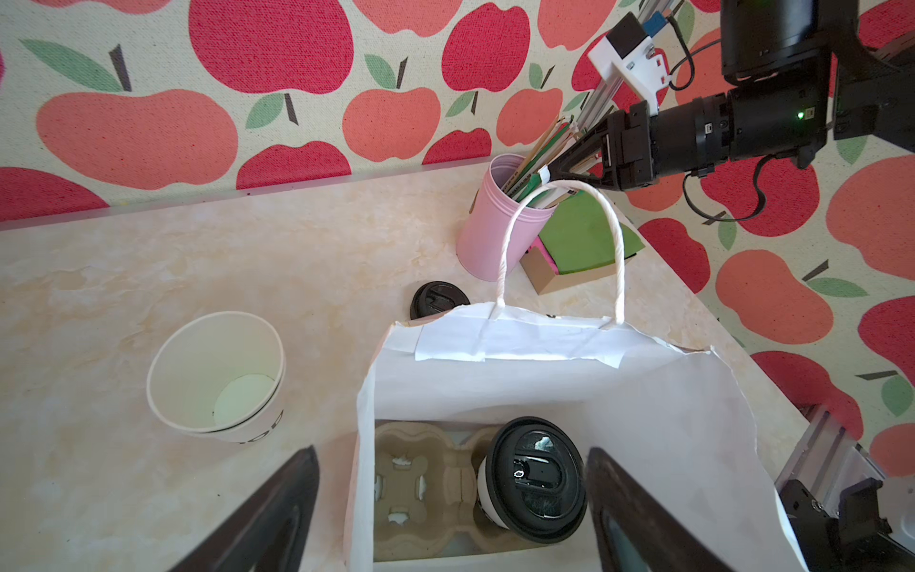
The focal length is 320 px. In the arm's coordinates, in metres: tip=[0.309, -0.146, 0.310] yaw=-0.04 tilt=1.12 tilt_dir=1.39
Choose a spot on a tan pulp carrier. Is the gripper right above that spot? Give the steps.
Tan pulp carrier: pixel (416, 481)
Going straight down, the gripper lands at: (370, 511)
Offset right in the image ≈ 0.040 m
Offset up in the image ≈ 0.023 m
Image right, in the arm's axes = (cos(yaw), sin(yaw)) = (cos(-0.04), sin(-0.04)) = (0.999, -0.040)
Image up, in the arm's axes = (-sin(yaw), cos(yaw)) = (0.040, 0.999)
Move = offset right × image right + offset up × image up = 0.040 × (0.999, -0.040) + 0.023 × (0.040, 0.999) = (0.041, 0.021) m
Target = tip + move = (0.309, -0.146) + (0.041, 0.021) = (0.350, -0.125) m
Distance to move = √(0.041² + 0.021²) = 0.046 m
Lined up (within 0.02 m)? 0.046 ≥ 0.02, so no
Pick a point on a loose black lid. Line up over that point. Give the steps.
Loose black lid: pixel (437, 299)
Going straight down, the gripper lands at: (370, 511)
Offset right in the image ≈ 0.058 m
Offset up in the image ≈ 0.234 m
Image right, in the arm's axes = (cos(yaw), sin(yaw)) = (cos(-0.04), sin(-0.04)) = (0.999, -0.040)
Image up, in the arm's axes = (-sin(yaw), cos(yaw)) = (0.040, 0.999)
Move = offset right × image right + offset up × image up = 0.058 × (0.999, -0.040) + 0.234 × (0.040, 0.999) = (0.067, 0.231) m
Target = tip + move = (0.309, -0.146) + (0.067, 0.231) = (0.376, 0.085) m
Distance to move = √(0.067² + 0.231²) = 0.241 m
Lined up to begin with (within 0.02 m)? 0.241 ≥ 0.02, so no
